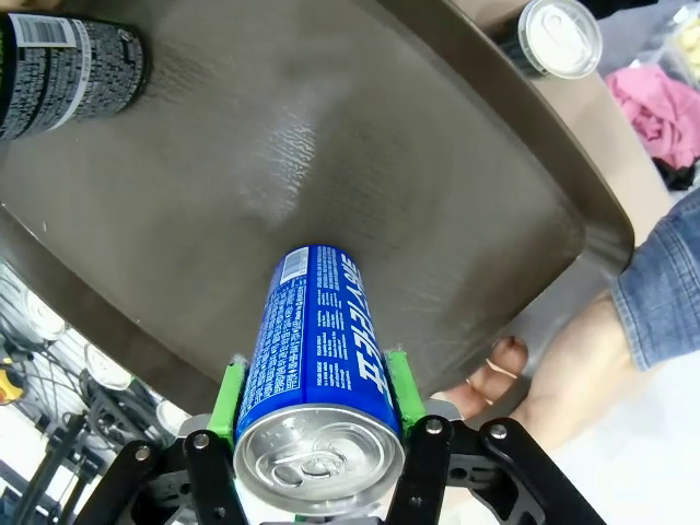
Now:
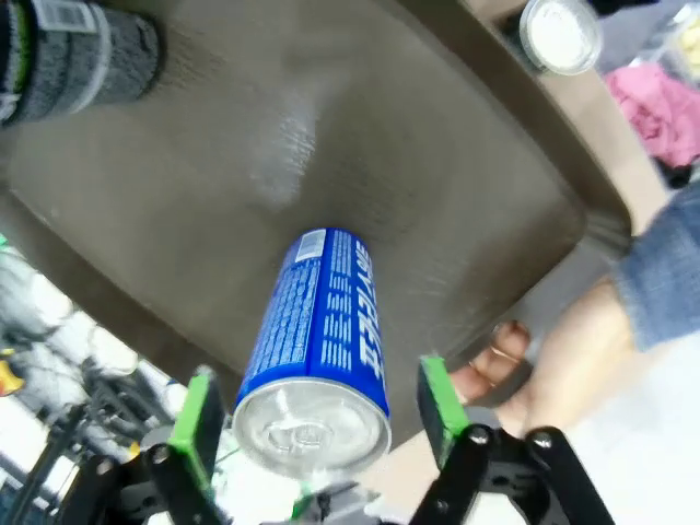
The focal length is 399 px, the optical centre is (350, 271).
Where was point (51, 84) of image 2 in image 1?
[28, 102]
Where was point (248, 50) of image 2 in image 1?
[234, 62]
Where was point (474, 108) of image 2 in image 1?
[468, 118]
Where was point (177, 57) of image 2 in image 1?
[163, 69]
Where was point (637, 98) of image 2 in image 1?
[638, 99]
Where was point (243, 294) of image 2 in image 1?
[233, 310]
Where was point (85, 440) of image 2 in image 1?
[85, 450]
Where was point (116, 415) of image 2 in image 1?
[115, 425]
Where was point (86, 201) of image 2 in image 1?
[75, 216]
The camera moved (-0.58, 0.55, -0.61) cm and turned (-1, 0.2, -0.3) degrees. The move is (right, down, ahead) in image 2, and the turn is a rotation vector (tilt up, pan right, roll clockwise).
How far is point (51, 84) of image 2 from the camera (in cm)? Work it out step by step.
Same point in image 1: (28, 102)
Lens distortion: too large to triangulate
Depth ≈ 10.3 cm
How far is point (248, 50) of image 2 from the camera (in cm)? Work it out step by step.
Same point in image 1: (234, 62)
Lens distortion: too large to triangulate
Depth ≈ 18.4 cm
